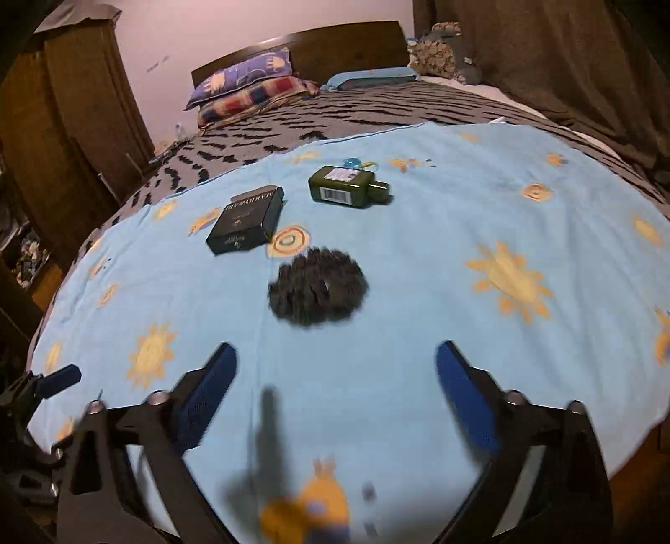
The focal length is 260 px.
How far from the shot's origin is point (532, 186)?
220 millimetres

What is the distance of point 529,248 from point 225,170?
53.9 centimetres

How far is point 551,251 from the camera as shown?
14.5 cm

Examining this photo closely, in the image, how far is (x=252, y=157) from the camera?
19.88 inches

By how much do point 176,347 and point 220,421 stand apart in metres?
0.084

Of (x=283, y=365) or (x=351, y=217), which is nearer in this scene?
(x=283, y=365)

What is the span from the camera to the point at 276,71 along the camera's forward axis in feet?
3.448

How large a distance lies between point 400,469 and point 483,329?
3.38 inches

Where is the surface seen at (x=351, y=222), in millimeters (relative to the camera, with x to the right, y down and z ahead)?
(16, -48, 231)

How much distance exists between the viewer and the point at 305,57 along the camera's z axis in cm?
121.3

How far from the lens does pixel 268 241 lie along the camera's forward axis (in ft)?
0.791

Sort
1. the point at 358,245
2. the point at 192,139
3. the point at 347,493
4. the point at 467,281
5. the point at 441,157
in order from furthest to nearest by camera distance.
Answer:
the point at 192,139 > the point at 441,157 > the point at 358,245 > the point at 467,281 > the point at 347,493

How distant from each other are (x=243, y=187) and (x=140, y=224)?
0.268 meters

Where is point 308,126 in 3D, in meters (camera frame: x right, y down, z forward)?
(-0.066, -0.393, 0.596)

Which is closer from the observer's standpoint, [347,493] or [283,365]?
[347,493]

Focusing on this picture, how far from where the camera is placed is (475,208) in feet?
0.663

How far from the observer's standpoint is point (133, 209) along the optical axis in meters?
0.538
